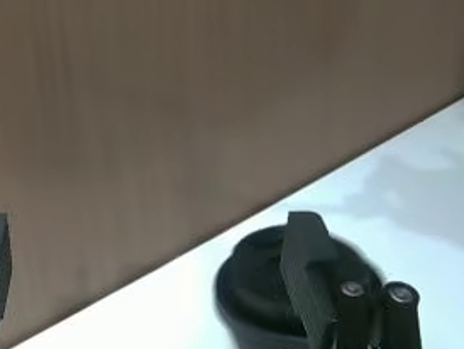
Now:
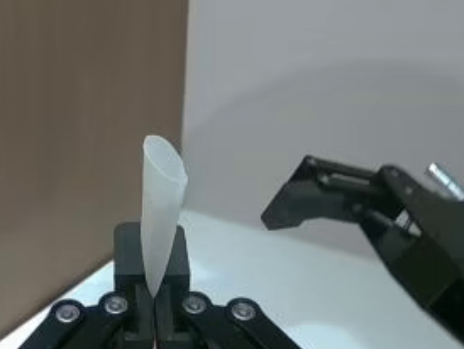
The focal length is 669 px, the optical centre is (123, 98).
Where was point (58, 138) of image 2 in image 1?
out of view
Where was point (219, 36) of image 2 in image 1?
out of view
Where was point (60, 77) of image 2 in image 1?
out of view
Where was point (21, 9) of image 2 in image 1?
out of view
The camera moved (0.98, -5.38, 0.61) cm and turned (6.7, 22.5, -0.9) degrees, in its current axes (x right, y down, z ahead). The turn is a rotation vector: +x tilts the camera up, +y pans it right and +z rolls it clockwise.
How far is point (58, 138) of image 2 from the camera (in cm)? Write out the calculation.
Same point in image 1: out of view, so can't triangulate
Estimated depth ≈ 64.4 cm
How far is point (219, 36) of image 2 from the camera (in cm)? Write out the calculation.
Same point in image 1: out of view, so can't triangulate
Estimated depth ≈ 82.7 cm
